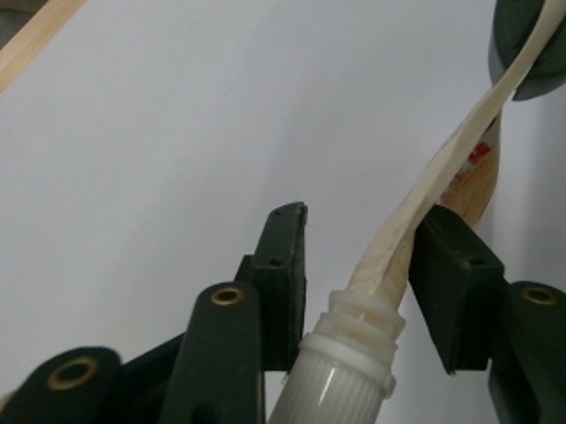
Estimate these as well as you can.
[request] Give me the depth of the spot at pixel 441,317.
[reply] 8.0 cm
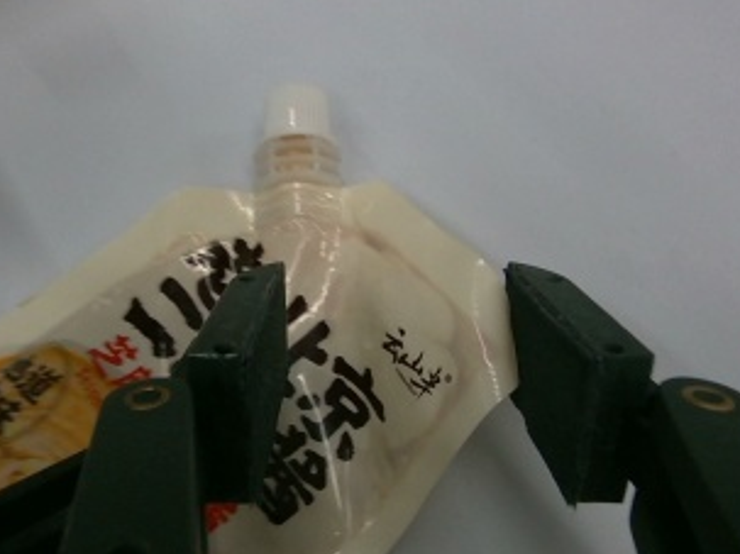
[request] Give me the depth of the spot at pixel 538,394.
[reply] 8.2 cm
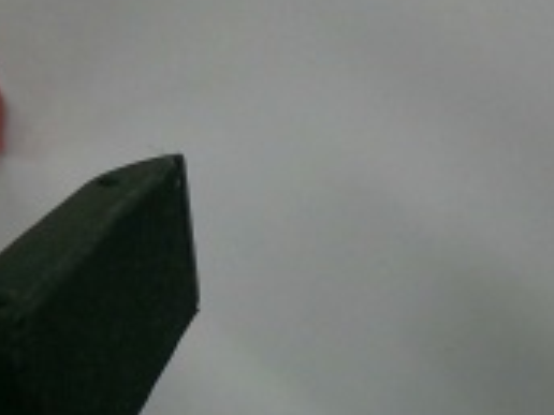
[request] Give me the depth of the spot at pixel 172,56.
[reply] 18.5 cm
